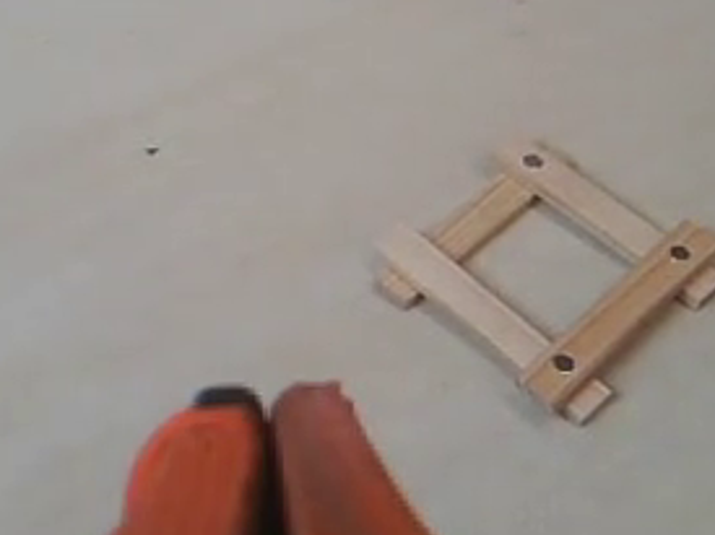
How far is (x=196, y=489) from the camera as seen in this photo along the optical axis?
0.10 metres

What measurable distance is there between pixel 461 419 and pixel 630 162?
0.526 ft

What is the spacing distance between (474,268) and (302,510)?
0.46m

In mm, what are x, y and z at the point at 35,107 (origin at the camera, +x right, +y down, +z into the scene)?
(-160, -79, 622)

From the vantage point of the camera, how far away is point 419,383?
1.678 feet

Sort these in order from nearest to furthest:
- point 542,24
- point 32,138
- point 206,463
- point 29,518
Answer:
point 206,463, point 29,518, point 32,138, point 542,24

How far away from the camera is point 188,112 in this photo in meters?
0.62

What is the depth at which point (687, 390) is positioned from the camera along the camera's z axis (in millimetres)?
508

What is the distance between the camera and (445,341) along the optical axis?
1.720 feet

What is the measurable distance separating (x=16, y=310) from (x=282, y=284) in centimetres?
11.3

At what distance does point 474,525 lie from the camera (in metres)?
0.47

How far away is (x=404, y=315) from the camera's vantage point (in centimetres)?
53.3

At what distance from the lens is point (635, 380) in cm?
51.0

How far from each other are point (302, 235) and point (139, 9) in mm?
189

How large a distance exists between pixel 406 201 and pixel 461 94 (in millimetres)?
76

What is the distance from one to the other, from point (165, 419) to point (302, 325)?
0.226 feet

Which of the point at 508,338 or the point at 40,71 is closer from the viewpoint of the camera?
the point at 508,338

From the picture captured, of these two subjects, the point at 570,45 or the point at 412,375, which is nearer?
the point at 412,375

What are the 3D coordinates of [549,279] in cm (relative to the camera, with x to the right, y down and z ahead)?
(7.9, 0.4, 54.1)

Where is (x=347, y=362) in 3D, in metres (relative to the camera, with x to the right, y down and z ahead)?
(-0.004, 0.038, 0.518)

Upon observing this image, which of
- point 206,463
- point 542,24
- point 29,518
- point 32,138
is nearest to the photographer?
point 206,463

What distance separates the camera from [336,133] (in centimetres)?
60.4
